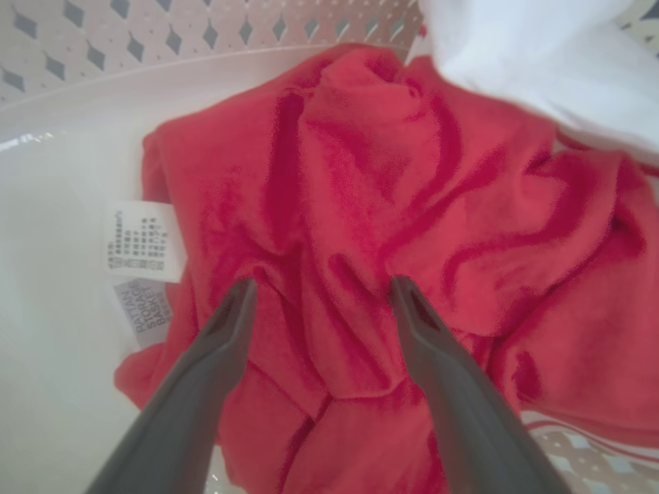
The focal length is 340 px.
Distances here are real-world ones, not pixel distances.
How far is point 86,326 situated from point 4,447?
2.36 inches

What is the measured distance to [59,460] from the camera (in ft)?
0.45

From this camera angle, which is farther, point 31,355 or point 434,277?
point 31,355

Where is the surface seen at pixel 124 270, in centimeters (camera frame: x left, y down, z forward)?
(8.5, 1.0, 13.9)

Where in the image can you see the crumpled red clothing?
[438, 227]

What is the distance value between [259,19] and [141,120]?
6.4 cm

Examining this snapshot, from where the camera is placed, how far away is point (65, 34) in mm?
113

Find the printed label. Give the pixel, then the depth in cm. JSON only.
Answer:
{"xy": [146, 312], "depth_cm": 14.5}

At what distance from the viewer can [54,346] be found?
0.13 m

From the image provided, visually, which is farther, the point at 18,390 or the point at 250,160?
the point at 18,390

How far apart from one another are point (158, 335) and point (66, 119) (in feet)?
0.31

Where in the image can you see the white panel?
(563,76)

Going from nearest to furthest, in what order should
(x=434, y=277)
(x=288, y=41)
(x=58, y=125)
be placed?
(x=434, y=277) < (x=58, y=125) < (x=288, y=41)

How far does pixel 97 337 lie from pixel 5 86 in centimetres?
10.1

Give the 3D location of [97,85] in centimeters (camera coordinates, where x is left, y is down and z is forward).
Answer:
(9.1, -6.4, 13.1)

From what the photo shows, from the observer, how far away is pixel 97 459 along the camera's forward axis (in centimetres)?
14.0

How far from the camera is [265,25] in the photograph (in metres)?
0.14

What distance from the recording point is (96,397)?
0.14m

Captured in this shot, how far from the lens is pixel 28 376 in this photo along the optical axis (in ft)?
0.43

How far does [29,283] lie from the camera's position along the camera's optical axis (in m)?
0.13
